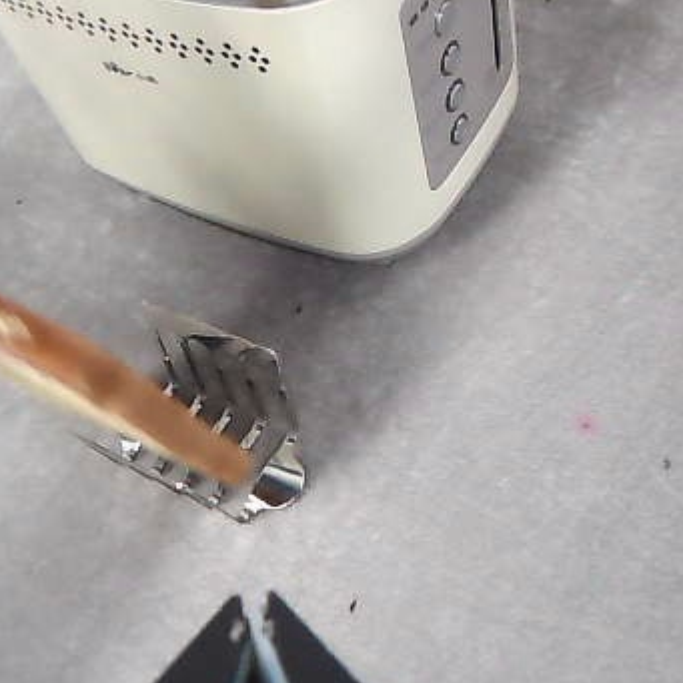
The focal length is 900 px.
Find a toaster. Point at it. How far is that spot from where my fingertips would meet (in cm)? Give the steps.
Where the fingertips would meet: pixel (261, 660), depth ≈ 12.3 cm
Toaster: pixel (315, 107), depth ≈ 36.6 cm
Ahead = object depth - fingertip depth = 36.6 - 12.3 = 24.3 cm
Right of the fingertips ≈ 2.4 cm
Down from the fingertips ≈ -16.6 cm
Total distance = sqrt(ahead^2 + right^2 + down^2) = sqrt(24.3^2 + 2.4^2 + (-16.6)^2) = 29.5 cm
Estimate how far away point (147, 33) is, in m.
0.374
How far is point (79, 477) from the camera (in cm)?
47.2
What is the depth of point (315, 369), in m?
0.459
